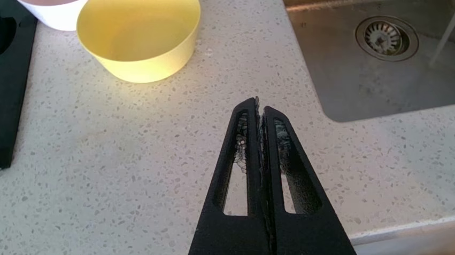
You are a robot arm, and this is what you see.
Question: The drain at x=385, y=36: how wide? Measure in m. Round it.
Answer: ~0.11 m

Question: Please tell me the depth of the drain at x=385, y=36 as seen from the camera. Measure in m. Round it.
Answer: ~0.66 m

